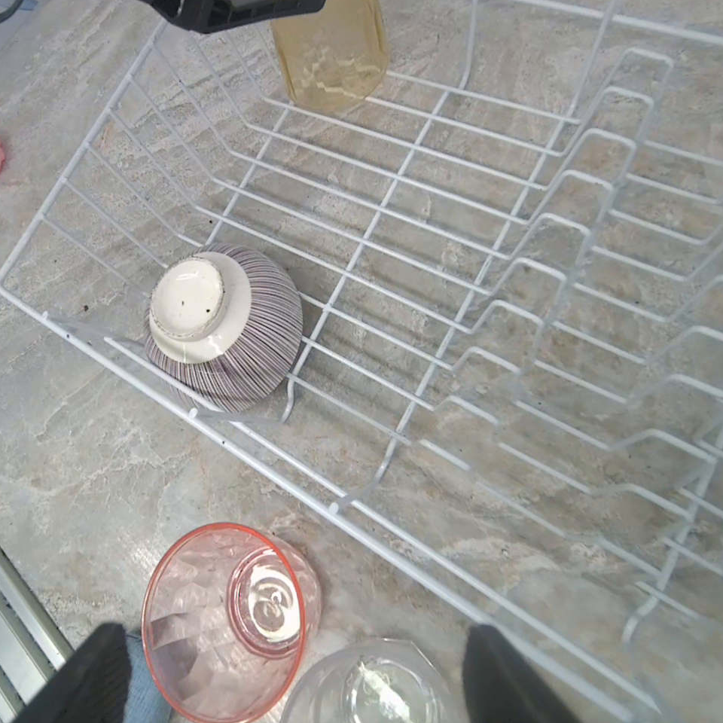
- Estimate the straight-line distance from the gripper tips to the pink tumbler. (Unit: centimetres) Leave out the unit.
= 25.4
